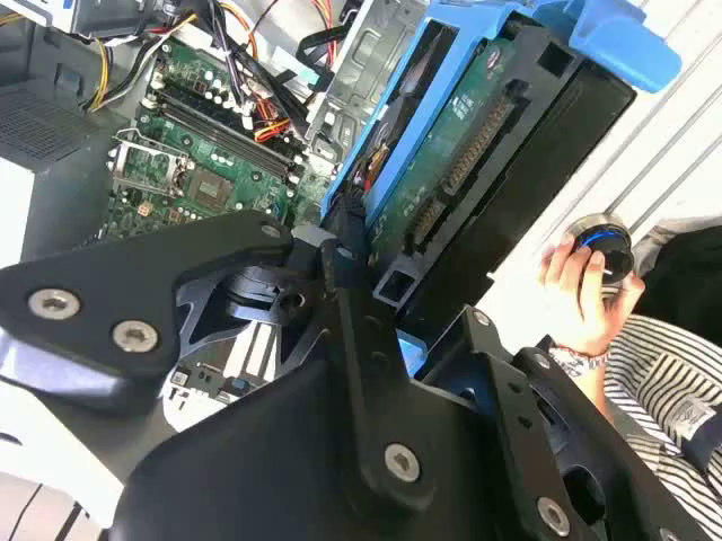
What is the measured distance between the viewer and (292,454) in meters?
0.06

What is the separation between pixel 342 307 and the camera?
91mm

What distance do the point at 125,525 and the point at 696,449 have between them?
0.84m

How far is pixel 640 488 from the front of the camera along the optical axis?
84 millimetres

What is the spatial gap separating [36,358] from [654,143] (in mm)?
540

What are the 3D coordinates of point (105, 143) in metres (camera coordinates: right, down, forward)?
(-0.233, -0.115, 0.408)

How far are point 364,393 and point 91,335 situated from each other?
0.134 ft

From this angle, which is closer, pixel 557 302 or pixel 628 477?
pixel 628 477

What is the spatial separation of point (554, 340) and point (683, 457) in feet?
1.11

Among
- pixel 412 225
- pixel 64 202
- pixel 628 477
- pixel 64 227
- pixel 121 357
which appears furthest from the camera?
pixel 64 227

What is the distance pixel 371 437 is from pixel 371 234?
8.6 centimetres

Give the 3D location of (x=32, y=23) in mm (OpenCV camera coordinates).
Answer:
(-293, -220, 397)

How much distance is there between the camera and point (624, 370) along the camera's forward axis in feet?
2.63

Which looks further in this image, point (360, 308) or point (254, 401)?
point (360, 308)

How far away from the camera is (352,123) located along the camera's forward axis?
0.974 ft

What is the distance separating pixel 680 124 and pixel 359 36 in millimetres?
360

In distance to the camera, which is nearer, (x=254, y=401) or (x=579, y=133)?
(x=254, y=401)

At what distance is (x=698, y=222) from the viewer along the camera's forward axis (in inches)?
30.13

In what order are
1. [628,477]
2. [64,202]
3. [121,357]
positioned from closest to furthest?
1. [121,357]
2. [628,477]
3. [64,202]

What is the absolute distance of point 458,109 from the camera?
12.1cm

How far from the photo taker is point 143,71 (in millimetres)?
414

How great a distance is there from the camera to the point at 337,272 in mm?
108

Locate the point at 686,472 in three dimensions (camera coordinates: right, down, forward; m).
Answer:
(0.488, 0.305, 0.660)
